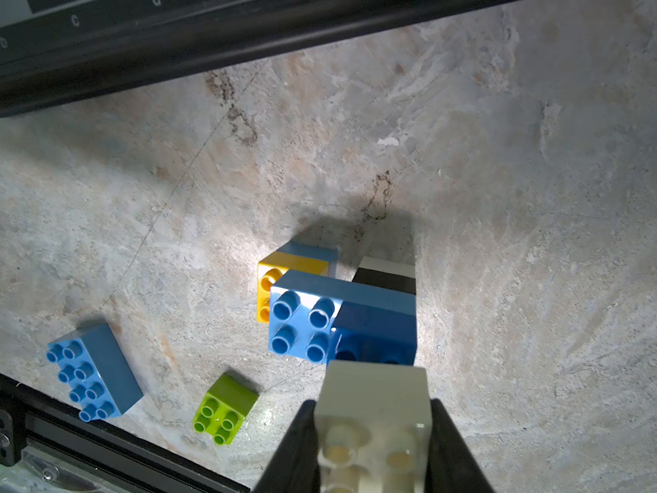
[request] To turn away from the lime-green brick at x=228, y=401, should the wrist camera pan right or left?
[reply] right
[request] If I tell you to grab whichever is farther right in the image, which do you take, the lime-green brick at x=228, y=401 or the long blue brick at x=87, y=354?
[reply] the lime-green brick
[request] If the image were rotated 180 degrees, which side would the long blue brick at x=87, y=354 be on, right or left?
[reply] right
